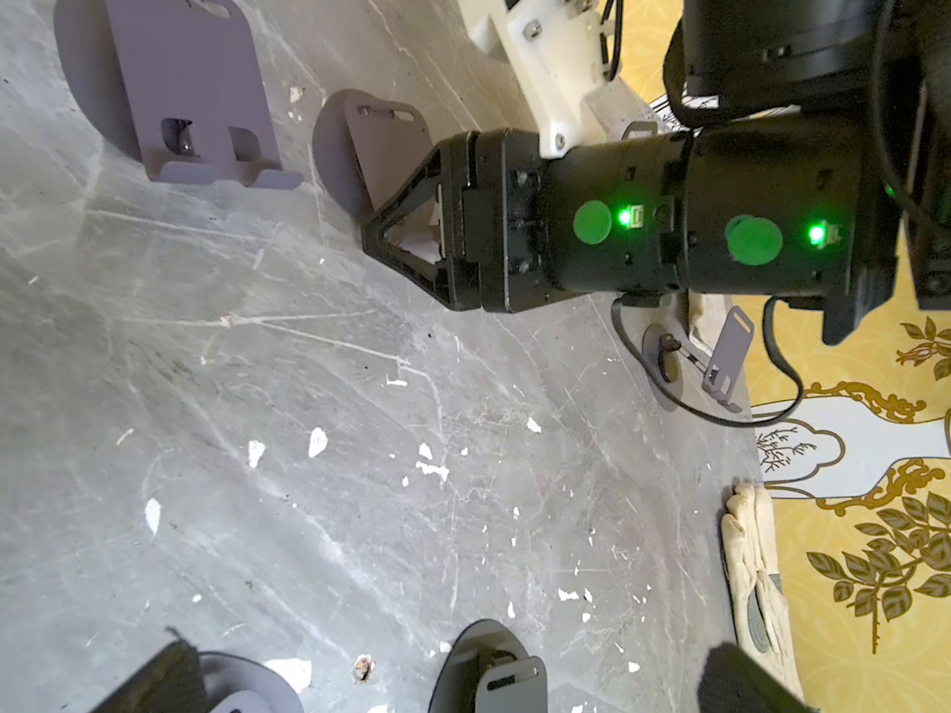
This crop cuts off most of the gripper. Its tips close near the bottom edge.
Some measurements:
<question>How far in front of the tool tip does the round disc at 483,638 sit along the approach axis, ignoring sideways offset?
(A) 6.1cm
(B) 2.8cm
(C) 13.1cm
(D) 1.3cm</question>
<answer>C</answer>
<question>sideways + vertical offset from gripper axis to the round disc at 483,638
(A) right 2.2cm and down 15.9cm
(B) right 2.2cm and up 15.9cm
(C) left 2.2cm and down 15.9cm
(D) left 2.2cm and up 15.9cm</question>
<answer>A</answer>
